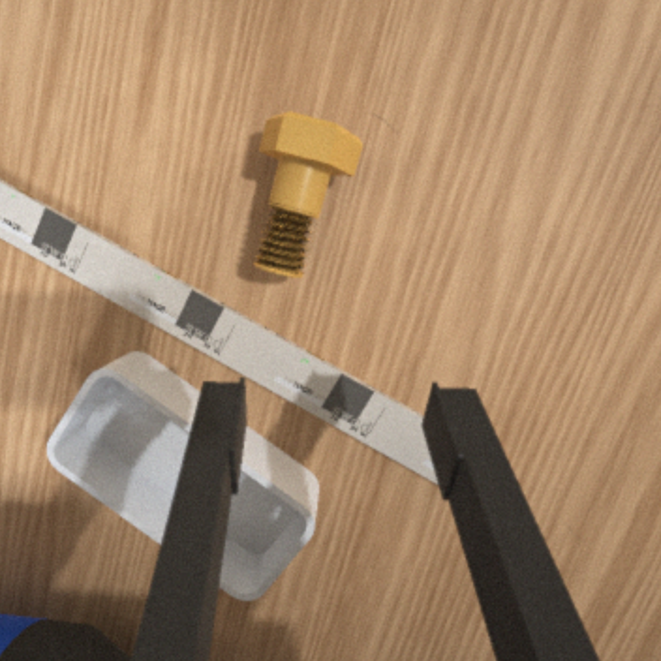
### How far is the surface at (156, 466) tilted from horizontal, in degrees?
0 deg

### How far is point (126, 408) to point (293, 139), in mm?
109 mm

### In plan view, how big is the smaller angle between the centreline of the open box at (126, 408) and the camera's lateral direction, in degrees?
36 deg

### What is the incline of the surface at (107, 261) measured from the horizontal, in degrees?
0 deg

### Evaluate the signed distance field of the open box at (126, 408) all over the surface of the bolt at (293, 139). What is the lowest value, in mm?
51 mm

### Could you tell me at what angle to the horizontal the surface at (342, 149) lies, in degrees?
59 deg

